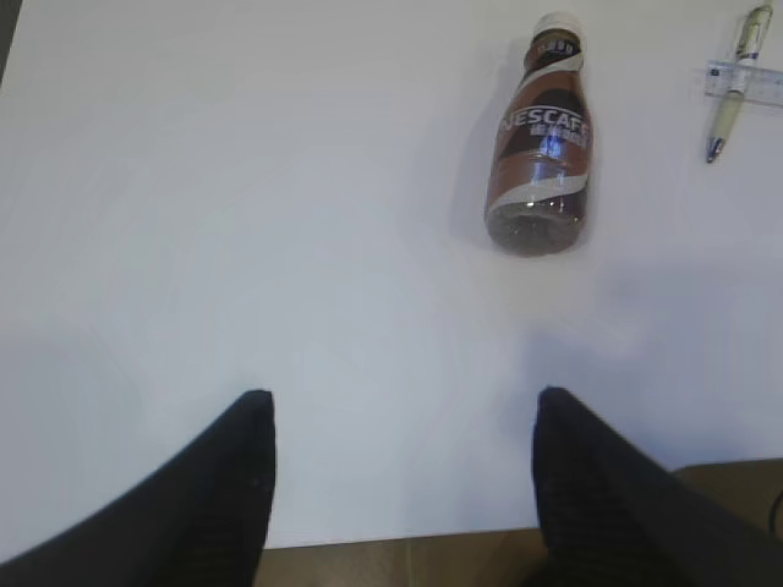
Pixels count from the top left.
Current distance from fingertips to the coffee bottle at (541, 140)? Roughly is fine.
About 0.26m

